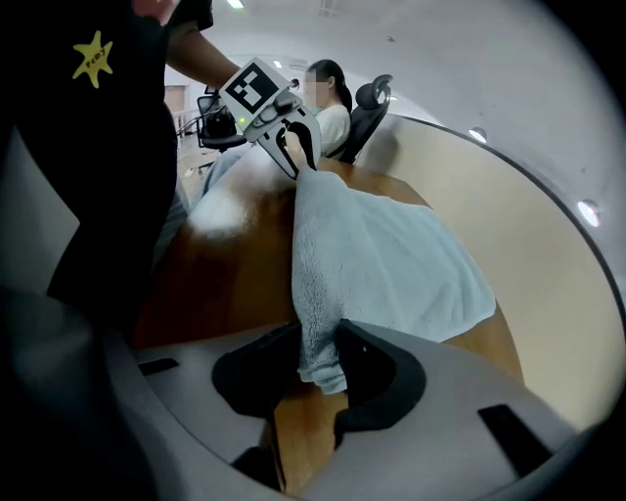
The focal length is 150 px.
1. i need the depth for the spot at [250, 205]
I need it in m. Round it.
Measured from the camera, the spot at [250, 205] is 0.19 metres away.
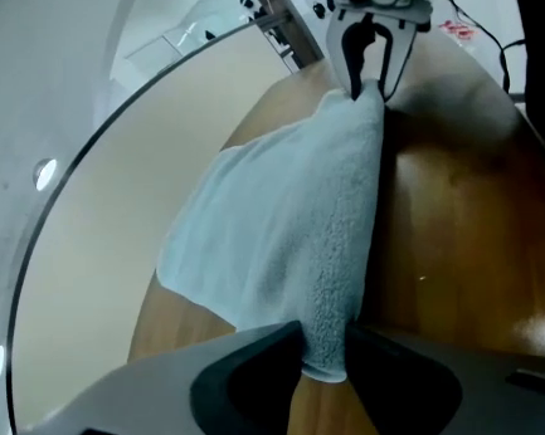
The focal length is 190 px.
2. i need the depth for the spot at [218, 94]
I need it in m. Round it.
Measured from the camera, the spot at [218, 94] is 0.54 metres away.
